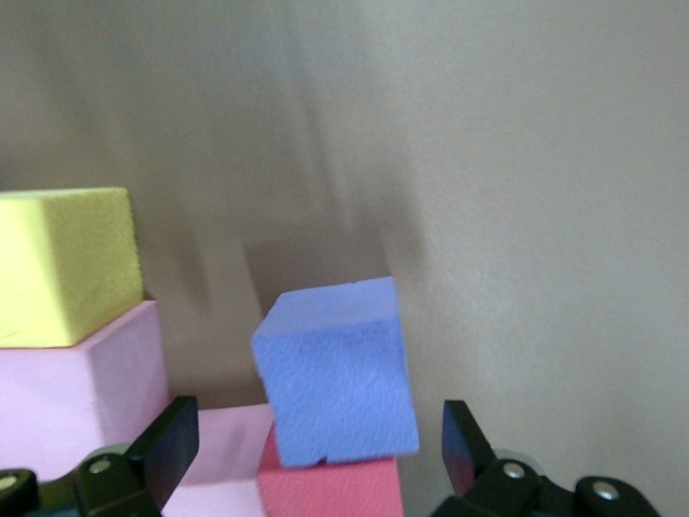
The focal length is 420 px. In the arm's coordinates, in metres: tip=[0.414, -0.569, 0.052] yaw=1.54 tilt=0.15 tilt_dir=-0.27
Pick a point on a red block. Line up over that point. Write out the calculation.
Red block: at (334, 490)
Going straight down, the gripper lands at: (321, 420)
Error right in the image ≈ 0.006 m
Error up in the image ≈ -0.022 m
Image right, in the arm's axes = (cos(yaw), sin(yaw)) = (cos(1.54), sin(1.54)) = (0.031, 1.000)
Image up, in the arm's axes = (-sin(yaw), cos(yaw)) = (-1.000, 0.031)
Move = error right × image right + error up × image up = 0.006 × (0.031, 1.000) + (-0.022) × (-1.000, 0.031) = (0.022, 0.005) m
Target = tip + move = (0.414, -0.569) + (0.022, 0.005) = (0.436, -0.564) m
Distance to move = √(0.022² + 0.005²) = 0.023 m
Lined up to begin with (within 0.02 m)? 0.023 ≥ 0.02, so no
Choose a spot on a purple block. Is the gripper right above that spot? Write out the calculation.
Purple block: at (336, 373)
Going straight down, the gripper lands at: (321, 420)
Error right in the image ≈ 0.007 m
Error up in the image ≈ 0.028 m
Image right, in the arm's axes = (cos(yaw), sin(yaw)) = (cos(1.54), sin(1.54)) = (0.031, 1.000)
Image up, in the arm's axes = (-sin(yaw), cos(yaw)) = (-1.000, 0.031)
Move = error right × image right + error up × image up = 0.007 × (0.031, 1.000) + 0.028 × (-1.000, 0.031) = (-0.028, 0.008) m
Target = tip + move = (0.414, -0.569) + (-0.028, 0.008) = (0.386, -0.561) m
Distance to move = √((-0.028)² + 0.008²) = 0.029 m
Lined up (within 0.02 m)? 0.029 ≥ 0.02, so no
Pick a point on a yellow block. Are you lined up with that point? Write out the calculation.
Yellow block: at (64, 265)
Going straight down, the gripper lands at: (321, 420)
Error right in the image ≈ -0.100 m
Error up in the image ≈ 0.062 m
Image right, in the arm's axes = (cos(yaw), sin(yaw)) = (cos(1.54), sin(1.54)) = (0.031, 1.000)
Image up, in the arm's axes = (-sin(yaw), cos(yaw)) = (-1.000, 0.031)
Move = error right × image right + error up × image up = -0.100 × (0.031, 1.000) + 0.062 × (-1.000, 0.031) = (-0.065, -0.098) m
Target = tip + move = (0.414, -0.569) + (-0.065, -0.098) = (0.349, -0.667) m
Distance to move = √((-0.065)² + (-0.098)²) = 0.118 m
Lined up (within 0.02 m)? 0.118 ≥ 0.02, so no
